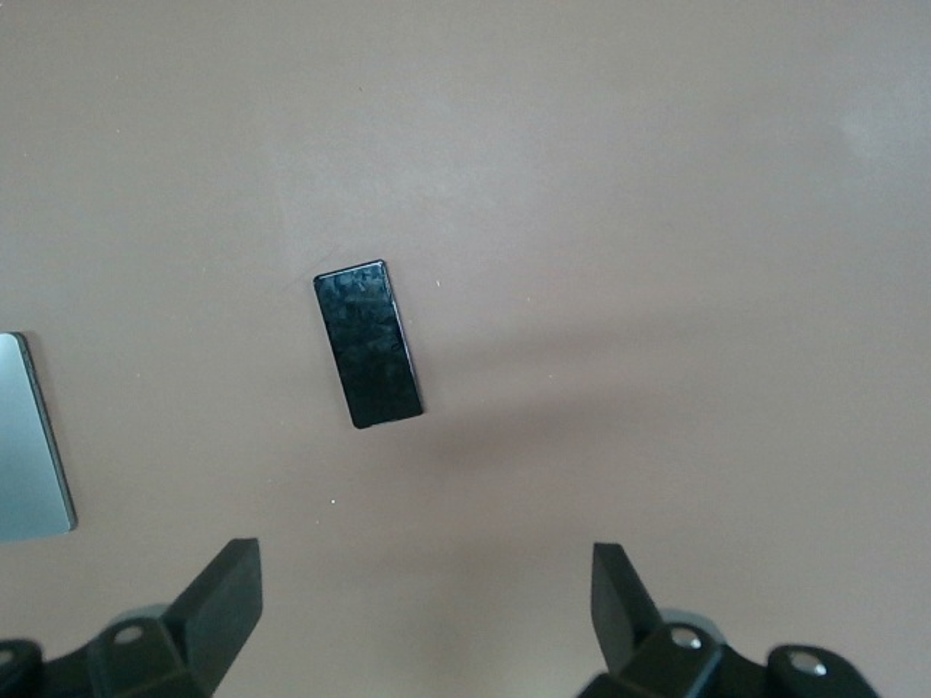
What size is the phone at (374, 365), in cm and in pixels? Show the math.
Real span: about 15.5 cm
Opposite edges: (348, 268), (389, 421)
Span in the image = sqrt((389 - 348)^2 + (421 - 268)^2) = 158 px
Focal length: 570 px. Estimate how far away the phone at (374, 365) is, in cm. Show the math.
Depth = focal length * real span / span in the image = 570 * 15.5 / 158 = 55.9 cm
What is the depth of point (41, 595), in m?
0.590
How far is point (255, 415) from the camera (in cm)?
56.6
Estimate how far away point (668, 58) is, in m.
0.519
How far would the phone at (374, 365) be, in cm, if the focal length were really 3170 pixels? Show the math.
Depth = focal length * real span / span in the image = 3170 * 15.5 / 158 = 311.0 cm
